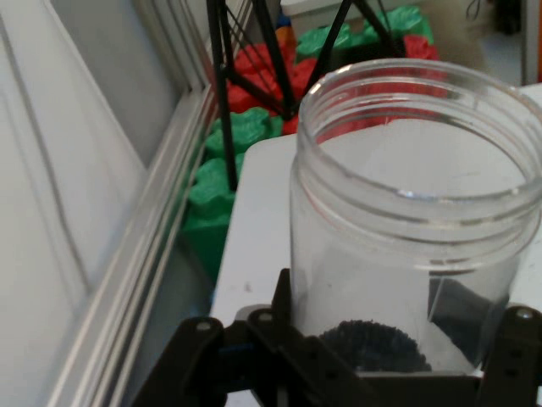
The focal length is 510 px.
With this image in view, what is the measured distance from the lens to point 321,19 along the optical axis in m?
1.241

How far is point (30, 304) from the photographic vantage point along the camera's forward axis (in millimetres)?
591

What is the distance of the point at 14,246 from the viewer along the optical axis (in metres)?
0.584

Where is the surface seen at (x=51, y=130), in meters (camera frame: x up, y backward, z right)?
(0.097, -0.674, -0.285)

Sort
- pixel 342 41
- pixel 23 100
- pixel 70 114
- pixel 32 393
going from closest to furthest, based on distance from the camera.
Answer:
pixel 32 393 → pixel 23 100 → pixel 70 114 → pixel 342 41

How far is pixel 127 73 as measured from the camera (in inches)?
35.19

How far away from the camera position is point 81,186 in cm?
71.6

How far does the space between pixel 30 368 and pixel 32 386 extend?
0.063ft

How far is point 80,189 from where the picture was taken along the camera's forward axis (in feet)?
2.344

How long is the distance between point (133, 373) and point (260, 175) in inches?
12.38

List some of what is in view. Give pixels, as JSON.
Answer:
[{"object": "little dark grain", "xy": [373, 343]}]

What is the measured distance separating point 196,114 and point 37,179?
0.409m

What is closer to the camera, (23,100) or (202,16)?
(23,100)

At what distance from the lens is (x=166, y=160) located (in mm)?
875

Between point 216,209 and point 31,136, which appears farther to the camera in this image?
point 216,209

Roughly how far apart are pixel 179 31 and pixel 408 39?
17.94 inches

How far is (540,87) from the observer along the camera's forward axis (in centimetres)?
69.0

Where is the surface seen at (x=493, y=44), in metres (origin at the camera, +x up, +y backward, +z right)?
(0.661, -2.136, 0.921)
